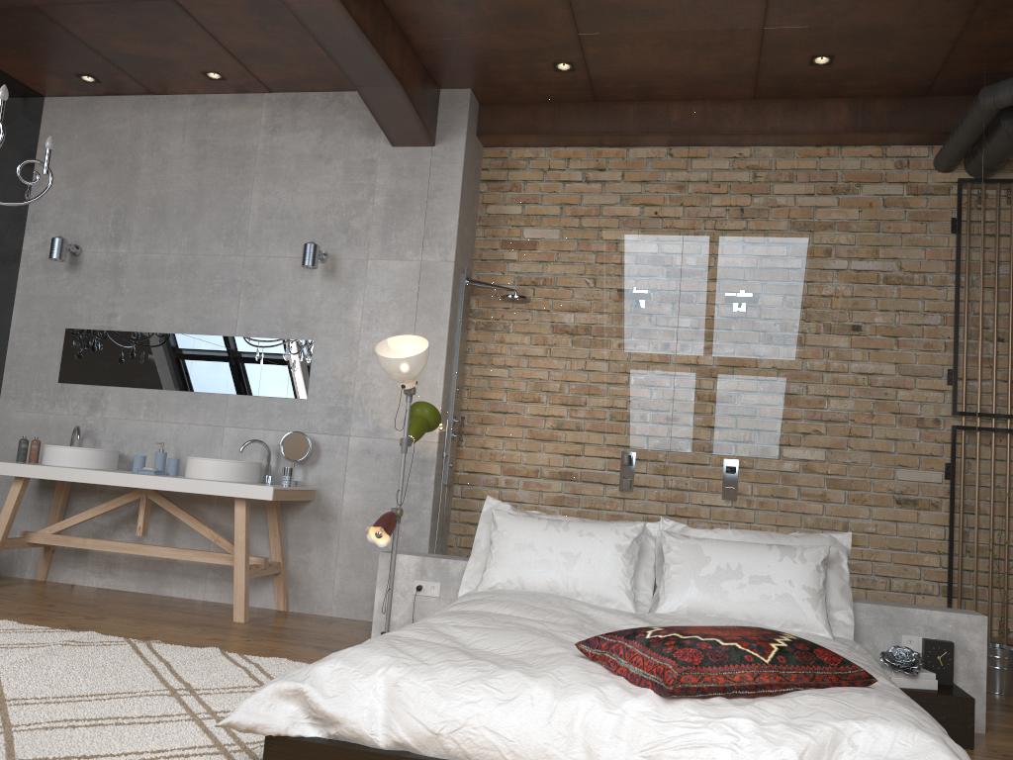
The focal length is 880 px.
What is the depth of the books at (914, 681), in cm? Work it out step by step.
Opposite edges: (891, 679), (937, 681)
Actual size ≈ 19.4 cm
Size in the image = sqrt((937 - 891)^2 + (681 - 679)^2) = 46 px
Depth = focal length * actual size / size in the image = 880 * 19.4 / 46 = 371.1 cm
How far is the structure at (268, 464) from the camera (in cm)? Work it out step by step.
Opposite edges: (241, 446), (272, 483)
Actual size ≈ 29.7 cm
Size in the image = sqrt((272 - 241)^2 + (483 - 446)^2) = 48 px
Depth = focal length * actual size / size in the image = 880 * 29.7 / 48 = 544.5 cm
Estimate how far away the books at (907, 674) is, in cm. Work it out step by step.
Opposite edges: (880, 665), (935, 673)
Actual size ≈ 23.4 cm
Size in the image = sqrt((935 - 880)^2 + (673 - 665)^2) = 56 px
Depth = focal length * actual size / size in the image = 880 * 23.4 / 56 = 367.7 cm
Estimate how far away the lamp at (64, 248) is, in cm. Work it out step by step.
Opposite edges: (49, 249), (81, 249)
Actual size ≈ 21.8 cm
Size in the image = 81 - 49 = 32 px
Depth = focal length * actual size / size in the image = 880 * 21.8 / 32 = 599.5 cm
